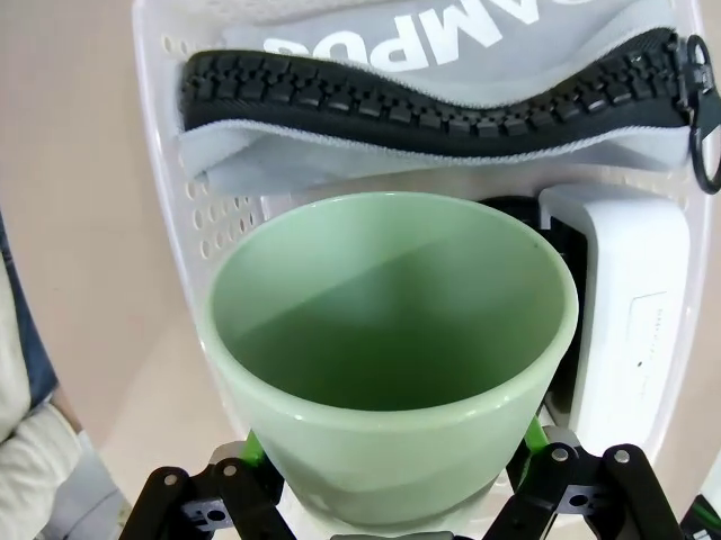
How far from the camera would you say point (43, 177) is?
21.5 cm.
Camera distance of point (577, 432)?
16.4 cm.
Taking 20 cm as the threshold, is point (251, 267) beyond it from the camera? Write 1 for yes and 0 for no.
0
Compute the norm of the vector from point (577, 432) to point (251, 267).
16.3 cm.
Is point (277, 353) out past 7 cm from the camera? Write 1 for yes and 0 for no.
1
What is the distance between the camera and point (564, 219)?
15.8 cm.
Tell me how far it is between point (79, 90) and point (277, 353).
22.1 cm.
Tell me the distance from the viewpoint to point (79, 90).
19.4 cm.
